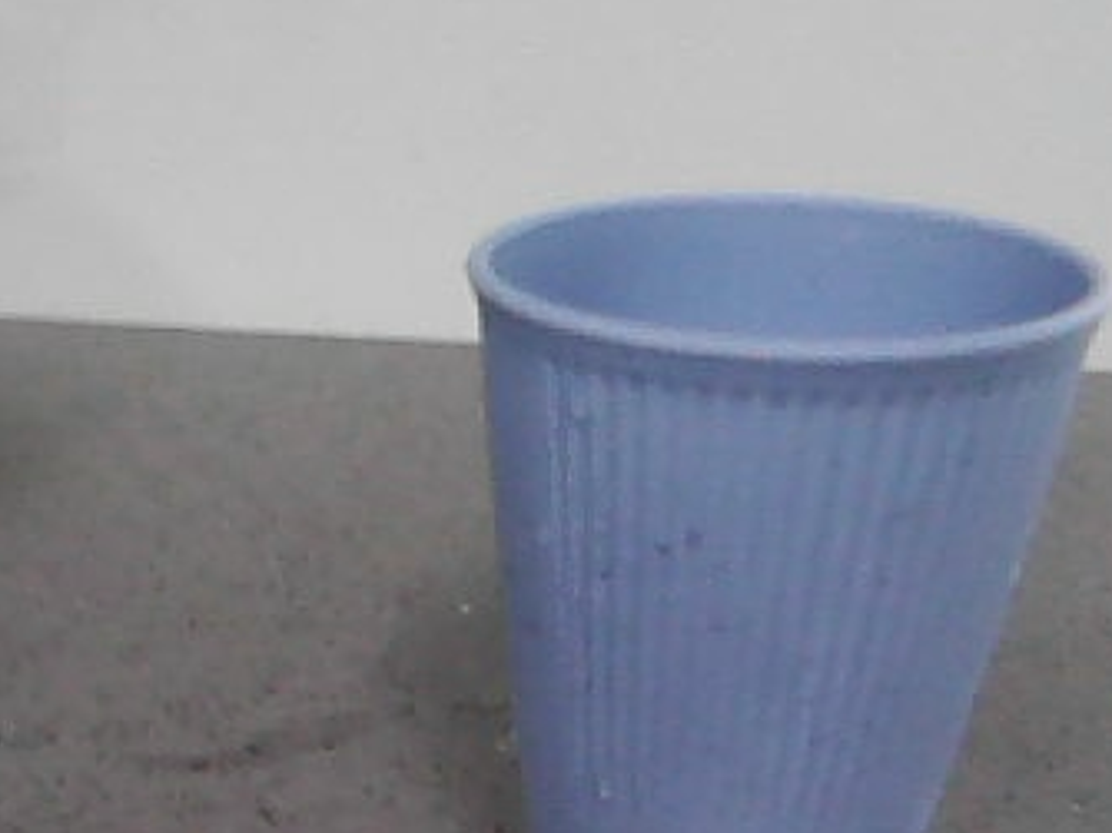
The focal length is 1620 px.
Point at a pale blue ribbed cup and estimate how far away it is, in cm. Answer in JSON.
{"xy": [778, 413], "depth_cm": 18.7}
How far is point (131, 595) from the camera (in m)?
0.38
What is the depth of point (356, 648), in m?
0.35
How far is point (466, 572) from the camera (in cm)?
38.9
